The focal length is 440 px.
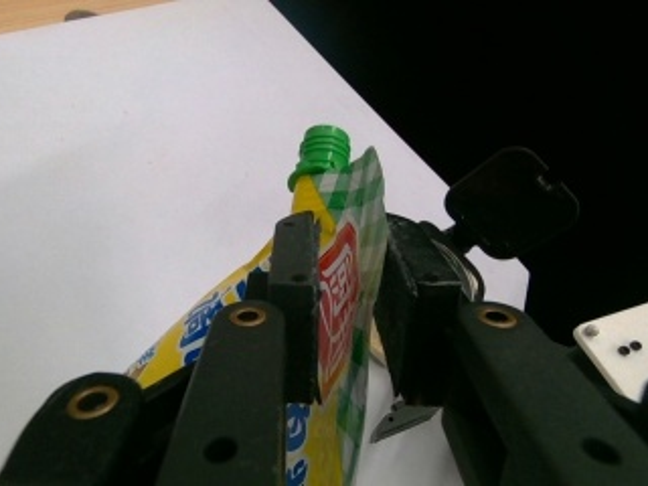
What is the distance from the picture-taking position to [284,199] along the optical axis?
0.378 m

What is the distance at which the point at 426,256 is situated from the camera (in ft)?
0.297

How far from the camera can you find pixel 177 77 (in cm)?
37.0

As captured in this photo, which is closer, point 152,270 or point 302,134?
point 152,270

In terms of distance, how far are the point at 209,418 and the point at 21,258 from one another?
23.1cm

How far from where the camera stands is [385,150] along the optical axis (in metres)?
0.521

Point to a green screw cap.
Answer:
[325,146]

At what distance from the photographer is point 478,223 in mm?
339

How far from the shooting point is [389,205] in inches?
18.59

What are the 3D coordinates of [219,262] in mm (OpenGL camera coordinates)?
(-73, -13, -305)

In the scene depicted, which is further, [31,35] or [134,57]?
[134,57]

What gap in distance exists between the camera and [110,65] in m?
0.332

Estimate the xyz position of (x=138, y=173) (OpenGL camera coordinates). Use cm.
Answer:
(-12.9, 4.9, -30.0)

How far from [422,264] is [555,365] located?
0.098 feet

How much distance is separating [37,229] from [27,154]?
2.07 inches

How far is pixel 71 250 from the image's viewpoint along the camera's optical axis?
246 millimetres

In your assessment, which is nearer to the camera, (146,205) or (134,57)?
(146,205)

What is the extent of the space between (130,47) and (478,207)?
307mm
